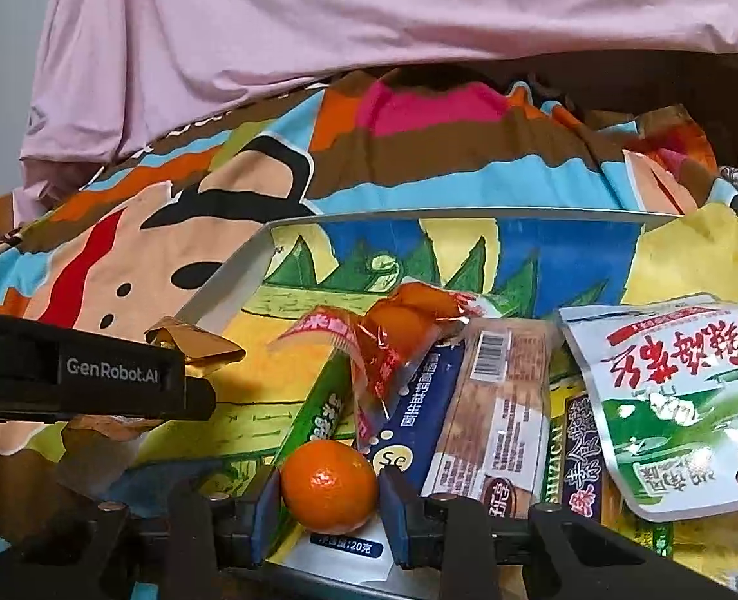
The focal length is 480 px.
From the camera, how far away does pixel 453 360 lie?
0.208m

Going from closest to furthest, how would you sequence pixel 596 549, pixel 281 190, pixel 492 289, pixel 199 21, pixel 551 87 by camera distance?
pixel 596 549
pixel 492 289
pixel 281 190
pixel 551 87
pixel 199 21

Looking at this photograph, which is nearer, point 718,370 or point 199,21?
point 718,370

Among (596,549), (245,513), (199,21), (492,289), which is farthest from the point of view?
(199,21)

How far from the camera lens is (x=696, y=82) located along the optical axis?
0.491m

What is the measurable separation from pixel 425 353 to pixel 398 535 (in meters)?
0.119

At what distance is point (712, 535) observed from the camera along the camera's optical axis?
0.345ft

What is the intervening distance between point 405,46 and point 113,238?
0.352 m

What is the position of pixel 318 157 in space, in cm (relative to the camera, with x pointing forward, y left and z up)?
(41.4, 4.3, 12.7)

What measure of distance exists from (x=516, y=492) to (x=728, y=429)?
7.8 centimetres

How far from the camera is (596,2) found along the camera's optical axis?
0.366 m

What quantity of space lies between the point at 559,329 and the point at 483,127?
23.5 centimetres

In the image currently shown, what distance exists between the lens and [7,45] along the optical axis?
2.927ft

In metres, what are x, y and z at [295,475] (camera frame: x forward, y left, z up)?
(0.130, 0.021, -0.050)

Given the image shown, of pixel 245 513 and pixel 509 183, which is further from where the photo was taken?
pixel 509 183

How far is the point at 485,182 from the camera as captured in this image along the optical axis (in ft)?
1.119

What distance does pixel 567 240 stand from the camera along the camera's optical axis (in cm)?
29.0

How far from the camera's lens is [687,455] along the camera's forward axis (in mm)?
123

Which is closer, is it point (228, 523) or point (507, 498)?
point (228, 523)

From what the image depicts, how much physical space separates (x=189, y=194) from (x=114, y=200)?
0.493ft

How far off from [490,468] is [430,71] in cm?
44.6

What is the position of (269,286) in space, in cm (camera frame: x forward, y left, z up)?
(34.3, 7.2, 1.0)

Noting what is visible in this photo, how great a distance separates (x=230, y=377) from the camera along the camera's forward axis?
0.269m
